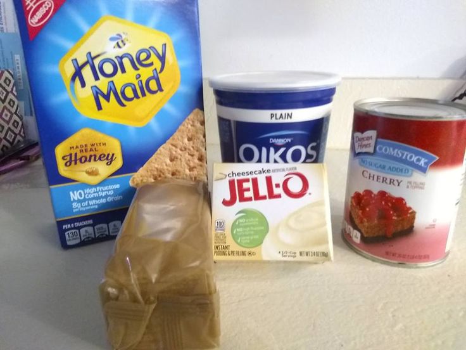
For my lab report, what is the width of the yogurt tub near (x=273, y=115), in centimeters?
9.6 centimeters.
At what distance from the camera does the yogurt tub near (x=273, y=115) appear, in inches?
19.4 inches.
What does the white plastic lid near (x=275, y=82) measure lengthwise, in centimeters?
11.2 centimeters.
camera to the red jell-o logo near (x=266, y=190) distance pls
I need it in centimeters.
48.2 centimeters.
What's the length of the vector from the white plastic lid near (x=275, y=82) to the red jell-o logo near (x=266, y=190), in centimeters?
9.1 centimeters.
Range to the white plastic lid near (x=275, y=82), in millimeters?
483 millimeters.
